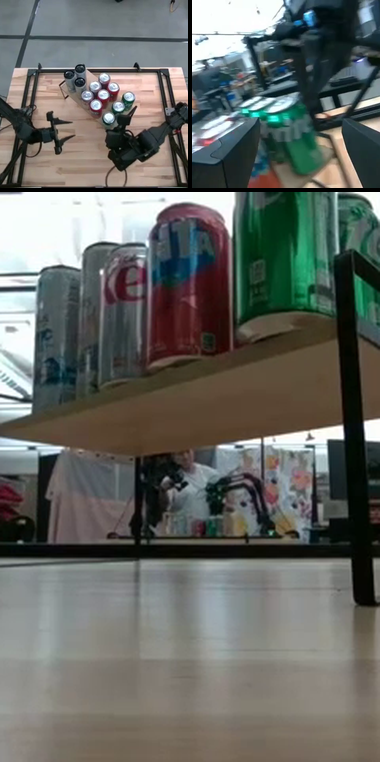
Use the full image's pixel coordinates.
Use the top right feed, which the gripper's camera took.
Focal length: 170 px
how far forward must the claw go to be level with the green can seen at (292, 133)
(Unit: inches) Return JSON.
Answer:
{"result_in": 4.8}
